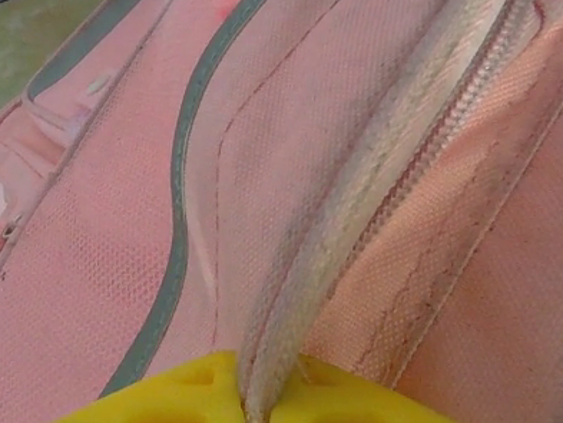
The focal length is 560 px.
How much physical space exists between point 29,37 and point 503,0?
401mm

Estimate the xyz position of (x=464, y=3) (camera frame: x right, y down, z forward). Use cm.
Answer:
(2.9, -3.3, 8.7)

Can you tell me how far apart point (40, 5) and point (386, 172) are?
419 mm

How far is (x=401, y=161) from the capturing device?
0.280 feet

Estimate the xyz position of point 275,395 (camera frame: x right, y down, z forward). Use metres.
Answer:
(-0.001, 0.024, 0.076)

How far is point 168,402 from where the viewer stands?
0.07 metres

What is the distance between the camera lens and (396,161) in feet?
0.28

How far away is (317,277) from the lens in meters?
0.08

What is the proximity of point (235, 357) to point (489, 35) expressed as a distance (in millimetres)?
65

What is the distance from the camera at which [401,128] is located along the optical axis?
0.08m

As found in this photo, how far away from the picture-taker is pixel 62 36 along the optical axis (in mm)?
409

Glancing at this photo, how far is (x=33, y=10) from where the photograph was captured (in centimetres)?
41.3

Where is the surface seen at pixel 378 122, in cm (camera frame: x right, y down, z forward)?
(1.5, -1.3, 8.5)

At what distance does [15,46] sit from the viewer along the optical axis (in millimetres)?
402

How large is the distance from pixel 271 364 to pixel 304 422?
10 mm

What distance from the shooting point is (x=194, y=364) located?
86 mm
